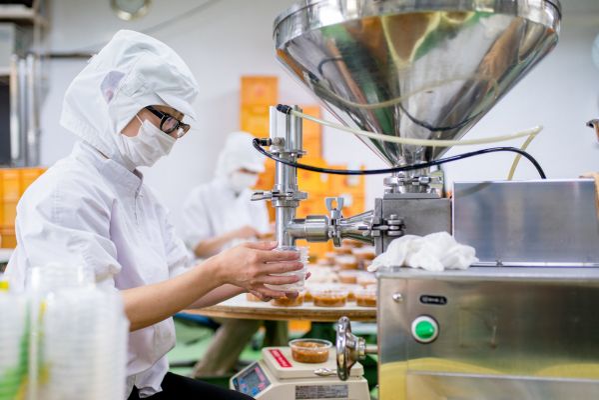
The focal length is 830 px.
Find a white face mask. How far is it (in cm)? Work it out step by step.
Position in the image: (145, 145)
Edges: (120, 152), (176, 139)
Span in pixels = sqrt((176 - 120)^2 + (152 - 139)^2) = 57 px
Real span ≈ 12.2 cm
Depth = focal length * real span / span in pixels = 830 * 12.2 / 57 = 177.6 cm
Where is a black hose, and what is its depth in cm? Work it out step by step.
Position in the image: (397, 168)
Edges: (260, 152), (537, 162)
Span in pixels = sqrt((537 - 260)^2 + (162 - 152)^2) = 277 px
Real span ≈ 55.7 cm
Depth = focal length * real span / span in pixels = 830 * 55.7 / 277 = 166.9 cm
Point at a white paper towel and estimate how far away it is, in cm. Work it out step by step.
Position in the image: (426, 253)
Edges: (372, 261), (475, 252)
Span in pixels = sqrt((475 - 372)^2 + (261 - 252)^2) = 103 px
Real span ≈ 17.6 cm
Depth = focal length * real span / span in pixels = 830 * 17.6 / 103 = 141.8 cm
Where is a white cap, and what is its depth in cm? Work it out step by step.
Position in the image: (126, 88)
Edges: (62, 124), (180, 57)
Span in pixels = sqrt((180 - 62)^2 + (124 - 57)^2) = 136 px
Real span ≈ 28.1 cm
Depth = focal length * real span / span in pixels = 830 * 28.1 / 136 = 171.5 cm
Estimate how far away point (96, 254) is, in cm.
154.8
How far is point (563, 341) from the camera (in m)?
1.31
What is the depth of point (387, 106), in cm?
151.9
